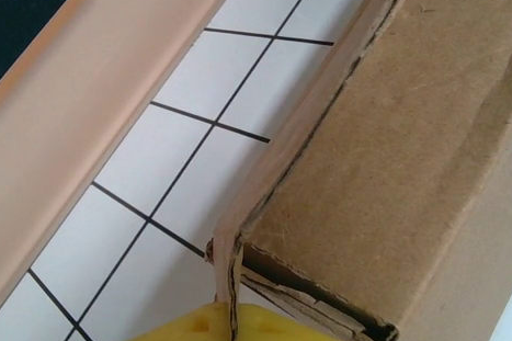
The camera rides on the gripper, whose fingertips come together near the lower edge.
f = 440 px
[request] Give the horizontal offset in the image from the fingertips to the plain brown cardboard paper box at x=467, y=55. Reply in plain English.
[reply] Close to 6.4 centimetres right.
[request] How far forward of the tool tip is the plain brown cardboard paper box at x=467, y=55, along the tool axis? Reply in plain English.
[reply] Something like 4.8 centimetres.
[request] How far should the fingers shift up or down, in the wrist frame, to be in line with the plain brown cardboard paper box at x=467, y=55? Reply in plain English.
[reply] Looks like 4.9 centimetres up.
